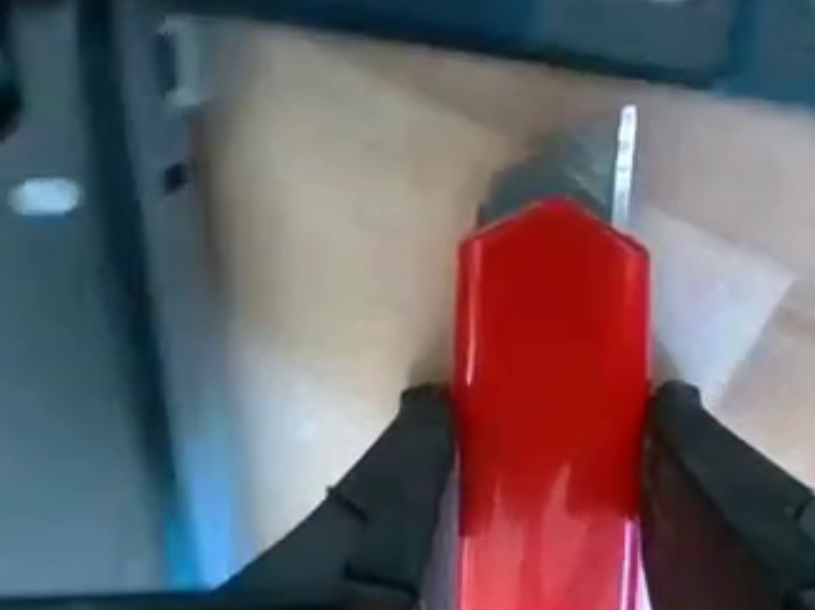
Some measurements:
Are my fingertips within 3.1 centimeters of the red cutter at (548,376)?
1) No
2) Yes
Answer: 2)
